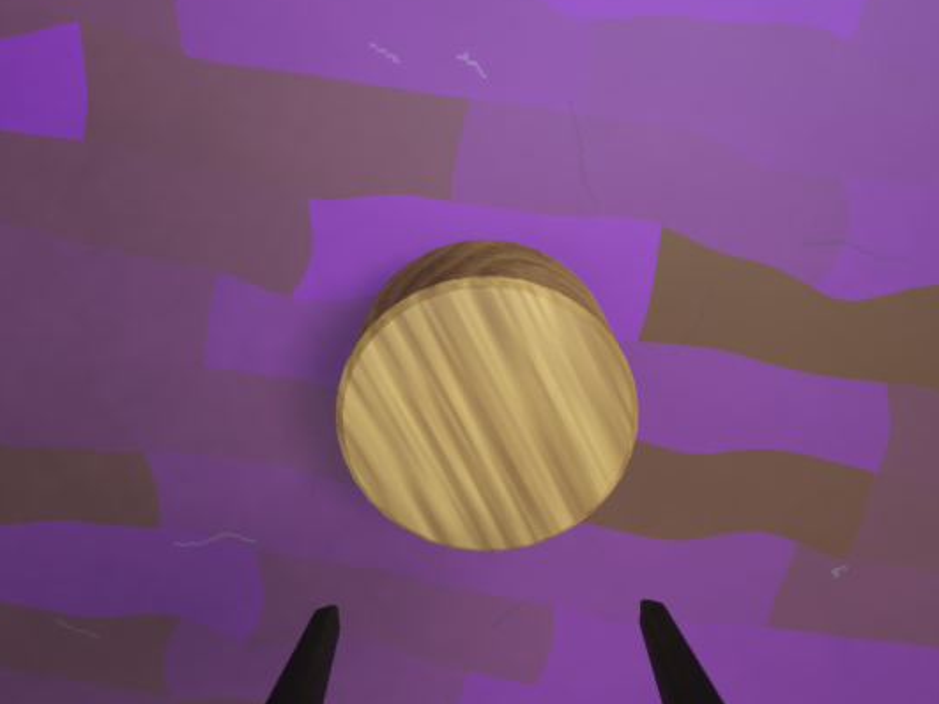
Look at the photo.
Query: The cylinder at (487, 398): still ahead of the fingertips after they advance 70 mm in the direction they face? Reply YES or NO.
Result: NO.
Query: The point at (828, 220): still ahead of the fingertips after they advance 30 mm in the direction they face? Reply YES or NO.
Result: YES.
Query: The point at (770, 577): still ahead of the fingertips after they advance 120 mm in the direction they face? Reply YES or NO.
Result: NO.
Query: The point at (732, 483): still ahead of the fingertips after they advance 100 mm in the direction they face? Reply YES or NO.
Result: NO.
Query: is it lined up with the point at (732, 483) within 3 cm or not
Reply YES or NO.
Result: NO.
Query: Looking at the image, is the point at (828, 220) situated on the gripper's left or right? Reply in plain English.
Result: For alignment with the point at (828, 220), the direction of travel is right.
